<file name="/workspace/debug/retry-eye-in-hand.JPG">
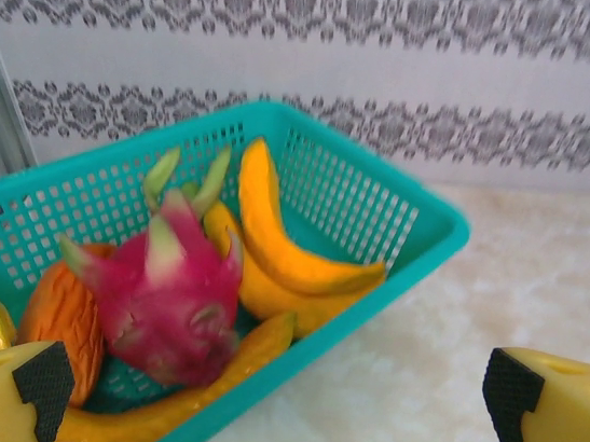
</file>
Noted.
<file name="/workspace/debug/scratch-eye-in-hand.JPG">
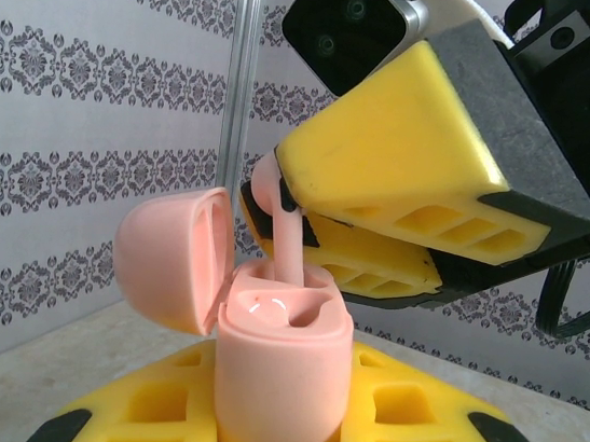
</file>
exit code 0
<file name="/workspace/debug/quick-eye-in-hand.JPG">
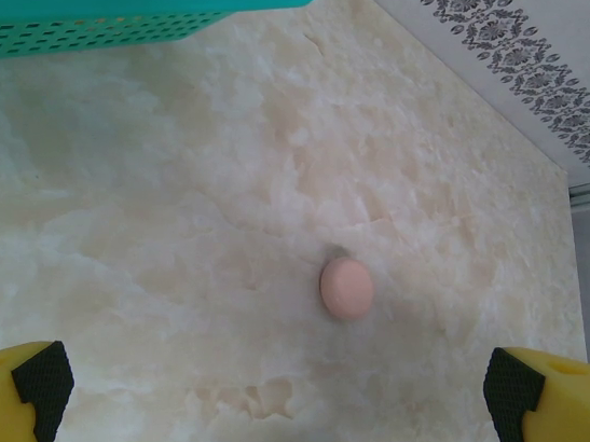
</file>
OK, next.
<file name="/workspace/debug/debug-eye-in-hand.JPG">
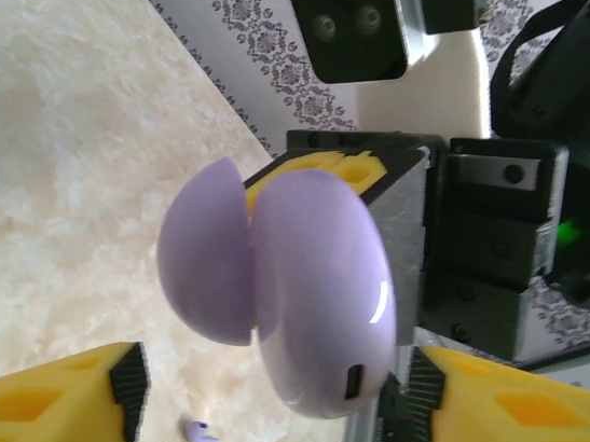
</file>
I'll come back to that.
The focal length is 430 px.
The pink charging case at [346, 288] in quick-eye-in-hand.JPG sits 33.2 cm from the camera.
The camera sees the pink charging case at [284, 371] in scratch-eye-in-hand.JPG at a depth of 5.8 cm.
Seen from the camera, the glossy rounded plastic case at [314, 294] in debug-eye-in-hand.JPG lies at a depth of 6.6 cm.
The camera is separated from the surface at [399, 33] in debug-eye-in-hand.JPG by 13.0 cm.
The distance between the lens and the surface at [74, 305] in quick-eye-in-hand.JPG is 22.5 cm.
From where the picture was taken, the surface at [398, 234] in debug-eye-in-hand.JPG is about 11.9 cm away.
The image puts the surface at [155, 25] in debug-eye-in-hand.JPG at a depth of 54.5 cm.
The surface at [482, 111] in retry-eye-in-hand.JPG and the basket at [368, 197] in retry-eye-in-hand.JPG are 20.2 cm apart.
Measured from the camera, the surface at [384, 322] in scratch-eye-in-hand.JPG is 76.7 cm away.
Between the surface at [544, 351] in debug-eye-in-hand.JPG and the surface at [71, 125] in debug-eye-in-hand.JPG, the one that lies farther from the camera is the surface at [544, 351] in debug-eye-in-hand.JPG.
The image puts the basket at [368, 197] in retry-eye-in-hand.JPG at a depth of 39.2 cm.
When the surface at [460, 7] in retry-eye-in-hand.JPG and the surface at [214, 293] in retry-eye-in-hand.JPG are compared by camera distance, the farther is the surface at [460, 7] in retry-eye-in-hand.JPG.
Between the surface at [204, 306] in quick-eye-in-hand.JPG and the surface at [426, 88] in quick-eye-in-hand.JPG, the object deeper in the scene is the surface at [426, 88] in quick-eye-in-hand.JPG.
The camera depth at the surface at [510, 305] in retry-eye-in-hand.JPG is 41.1 cm.
